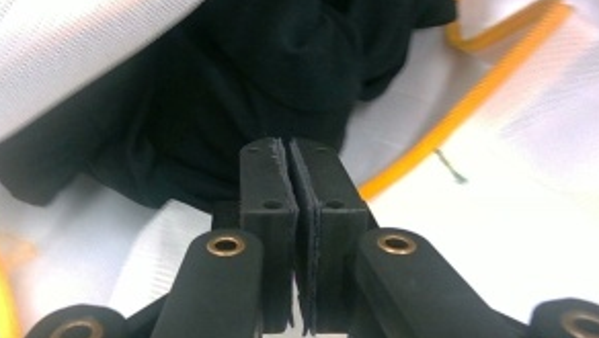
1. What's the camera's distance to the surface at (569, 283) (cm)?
about 13.6 cm
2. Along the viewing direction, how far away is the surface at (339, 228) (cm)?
about 7.2 cm
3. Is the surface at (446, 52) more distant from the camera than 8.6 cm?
yes
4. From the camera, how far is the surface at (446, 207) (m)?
about 0.151 m
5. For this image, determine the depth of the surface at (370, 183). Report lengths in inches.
about 6.1 in
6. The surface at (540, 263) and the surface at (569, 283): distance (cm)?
about 0.9 cm
